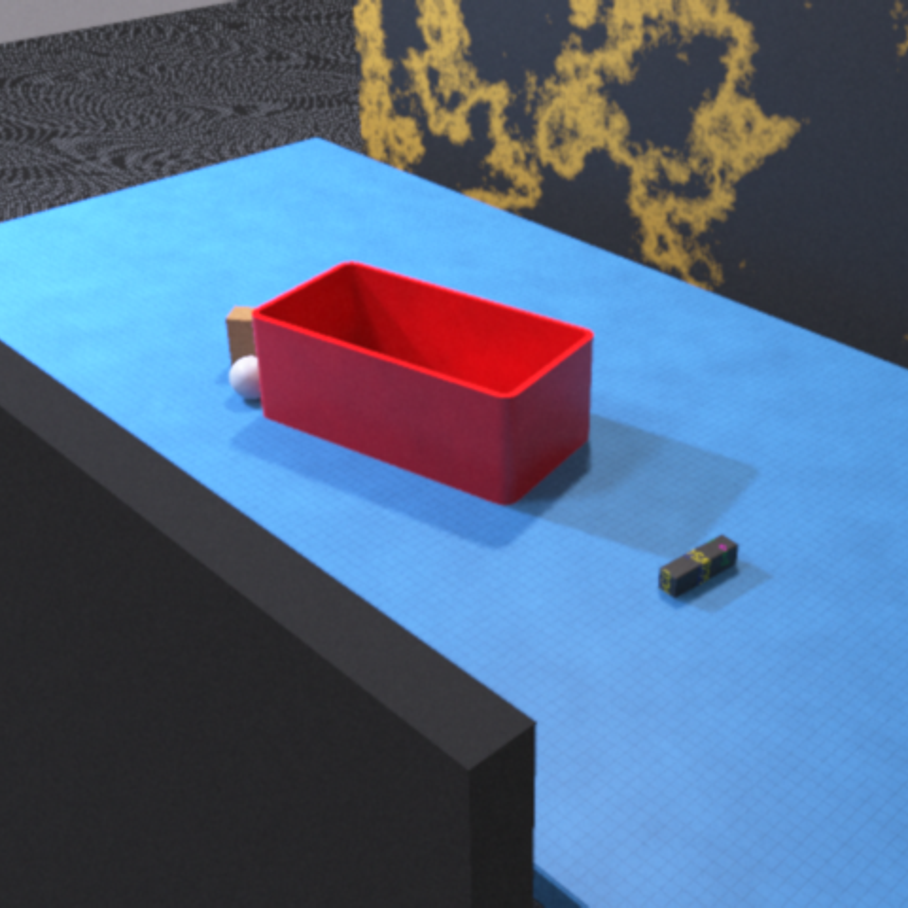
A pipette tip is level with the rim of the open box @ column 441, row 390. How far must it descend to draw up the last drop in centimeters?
9.9 centimeters
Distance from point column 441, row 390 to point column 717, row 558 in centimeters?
26.3 centimeters
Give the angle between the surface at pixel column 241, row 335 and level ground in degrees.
90°
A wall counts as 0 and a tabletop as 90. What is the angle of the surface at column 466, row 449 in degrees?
0°
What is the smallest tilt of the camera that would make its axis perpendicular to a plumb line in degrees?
32°
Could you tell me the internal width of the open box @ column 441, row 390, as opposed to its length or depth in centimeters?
13.2 centimeters
